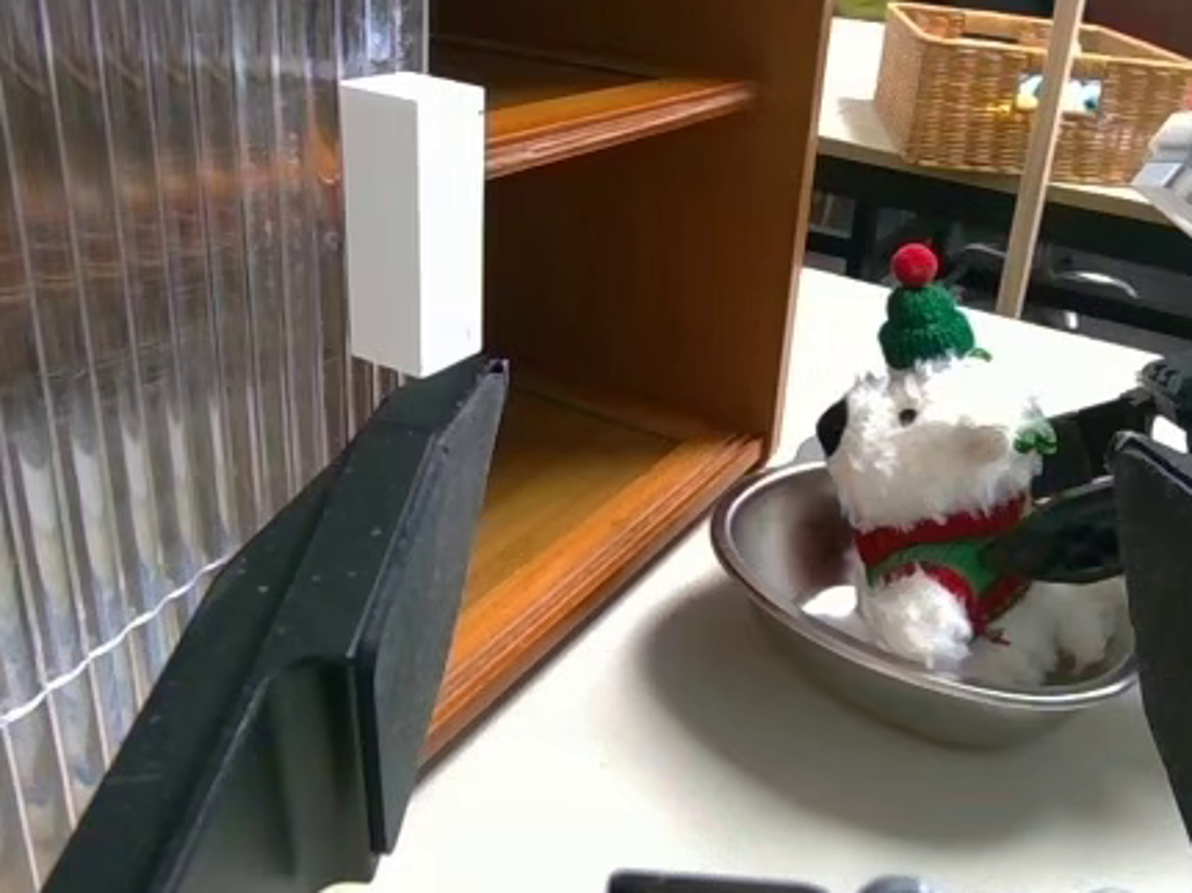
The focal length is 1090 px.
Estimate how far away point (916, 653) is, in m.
0.332
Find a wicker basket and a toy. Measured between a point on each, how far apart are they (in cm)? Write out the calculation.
Wicker basket: pixel (955, 64), depth ≈ 112.2 cm
Toy: pixel (938, 440), depth ≈ 33.1 cm
Difference in the image plane ≈ 35.9 cm
Depth difference = 112.2 - 33.1 = 79.1 cm
Total distance = √(difference in the image plane² + depth difference²) = √(35.9² + 79.1²) = 86.9 cm
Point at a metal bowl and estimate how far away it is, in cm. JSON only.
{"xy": [778, 523], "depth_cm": 41.3}
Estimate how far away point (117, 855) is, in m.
0.061
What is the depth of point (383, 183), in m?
0.221
